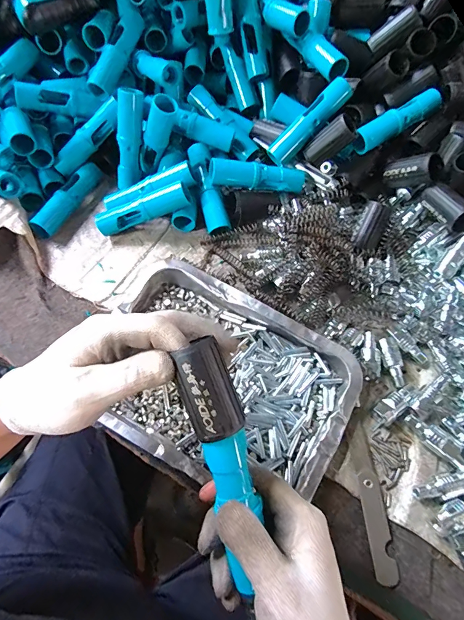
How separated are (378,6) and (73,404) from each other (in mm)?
616

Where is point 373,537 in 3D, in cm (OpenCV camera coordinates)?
(12.6, 20.1, 32.6)

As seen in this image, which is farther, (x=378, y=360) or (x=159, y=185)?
(x=159, y=185)

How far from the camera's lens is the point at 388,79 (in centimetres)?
48.7

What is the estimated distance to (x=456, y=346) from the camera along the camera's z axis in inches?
15.42

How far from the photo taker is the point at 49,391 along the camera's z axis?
0.23 meters

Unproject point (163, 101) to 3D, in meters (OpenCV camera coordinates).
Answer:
(-0.081, -0.245, 0.432)

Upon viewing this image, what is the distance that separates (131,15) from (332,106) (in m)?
0.29

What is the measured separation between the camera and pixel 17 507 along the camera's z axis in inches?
19.78

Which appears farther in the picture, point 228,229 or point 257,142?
point 257,142

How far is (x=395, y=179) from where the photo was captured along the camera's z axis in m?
0.47

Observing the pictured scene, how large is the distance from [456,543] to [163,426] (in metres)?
0.28

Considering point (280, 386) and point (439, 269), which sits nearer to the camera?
point (280, 386)

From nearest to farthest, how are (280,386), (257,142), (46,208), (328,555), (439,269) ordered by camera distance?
1. (328,555)
2. (280,386)
3. (439,269)
4. (46,208)
5. (257,142)

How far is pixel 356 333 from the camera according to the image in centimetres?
40.5

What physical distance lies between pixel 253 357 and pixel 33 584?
1.044ft

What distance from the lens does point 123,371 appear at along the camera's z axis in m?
0.23

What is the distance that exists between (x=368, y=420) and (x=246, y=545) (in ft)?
0.69

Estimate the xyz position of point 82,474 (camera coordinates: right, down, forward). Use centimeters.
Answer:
(-21.5, 23.6, 53.0)

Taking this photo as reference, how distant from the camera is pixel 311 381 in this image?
37.6 cm

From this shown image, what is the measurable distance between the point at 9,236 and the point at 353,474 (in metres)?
0.47

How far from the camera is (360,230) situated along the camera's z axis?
1.469 feet

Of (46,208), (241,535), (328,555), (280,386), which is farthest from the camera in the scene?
(46,208)
